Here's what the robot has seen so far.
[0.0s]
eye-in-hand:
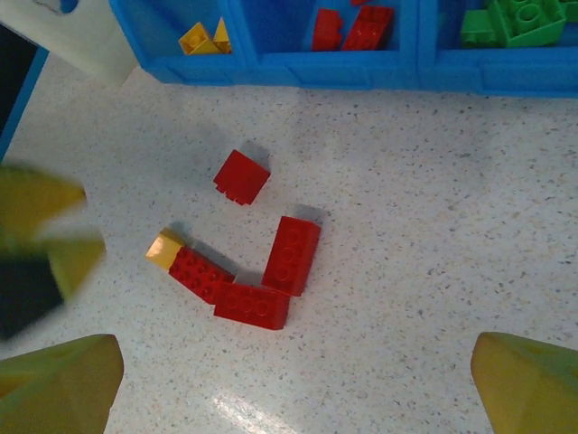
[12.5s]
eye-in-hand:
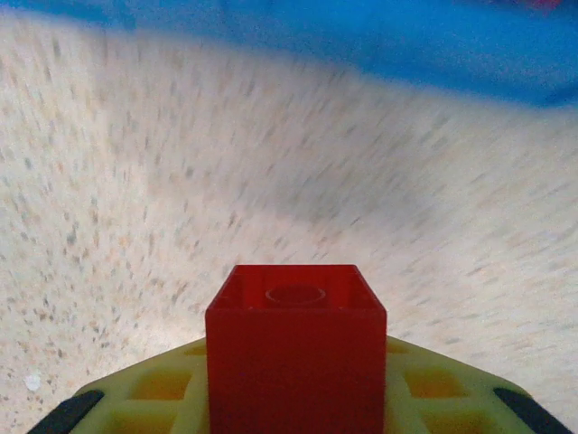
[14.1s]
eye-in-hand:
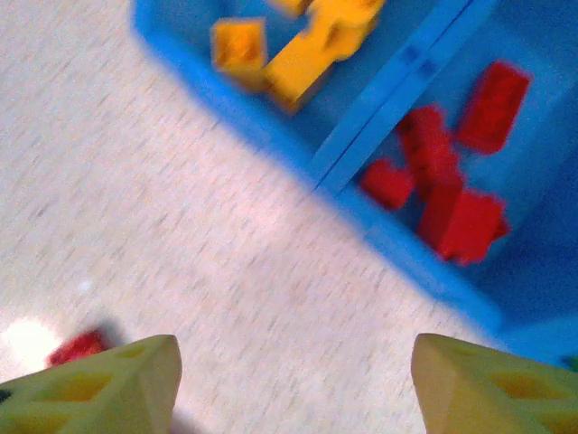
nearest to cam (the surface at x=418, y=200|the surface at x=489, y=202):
surface at x=489, y=202
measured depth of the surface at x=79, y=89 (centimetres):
26.8
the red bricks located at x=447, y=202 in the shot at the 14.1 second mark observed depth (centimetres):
22.3
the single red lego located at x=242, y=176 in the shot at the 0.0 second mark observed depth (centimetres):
33.1
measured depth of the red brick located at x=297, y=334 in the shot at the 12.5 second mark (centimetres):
6.1
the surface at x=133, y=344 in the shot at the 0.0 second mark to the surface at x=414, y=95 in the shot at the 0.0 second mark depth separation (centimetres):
7.4
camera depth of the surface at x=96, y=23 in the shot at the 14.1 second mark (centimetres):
27.5
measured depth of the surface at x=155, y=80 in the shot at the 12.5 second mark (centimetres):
15.3
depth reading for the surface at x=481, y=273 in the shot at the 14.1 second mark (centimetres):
26.2
